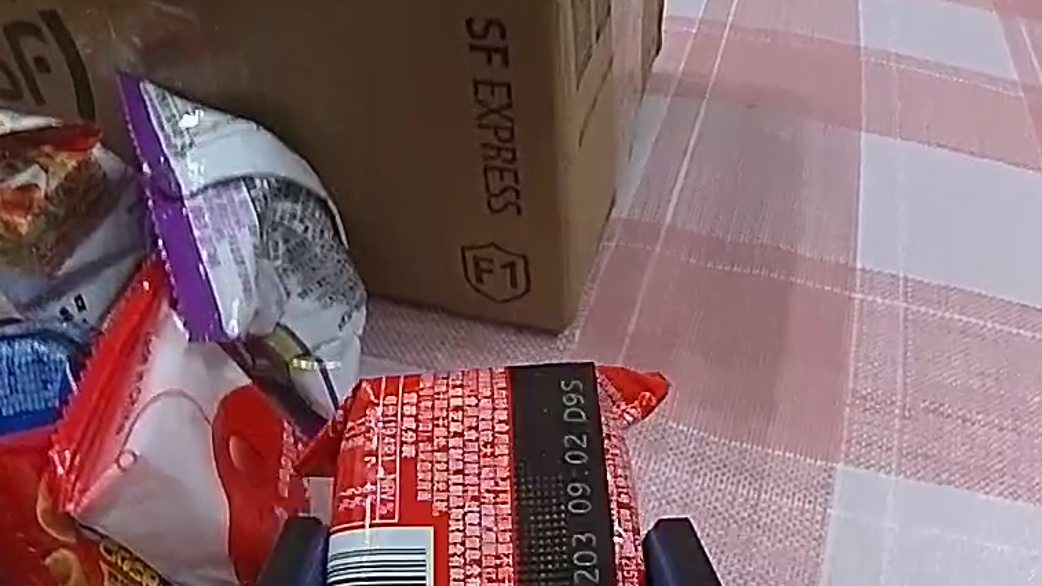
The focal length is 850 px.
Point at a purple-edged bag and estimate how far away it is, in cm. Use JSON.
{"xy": [242, 226], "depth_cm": 20.2}
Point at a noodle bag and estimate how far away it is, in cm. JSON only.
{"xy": [36, 198], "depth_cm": 20.9}
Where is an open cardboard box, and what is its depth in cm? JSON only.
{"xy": [394, 74], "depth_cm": 20.6}
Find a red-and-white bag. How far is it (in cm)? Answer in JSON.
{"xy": [174, 487], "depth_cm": 16.6}
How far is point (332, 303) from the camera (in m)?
0.24
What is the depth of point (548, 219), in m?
0.23
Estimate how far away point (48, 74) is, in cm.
25.3
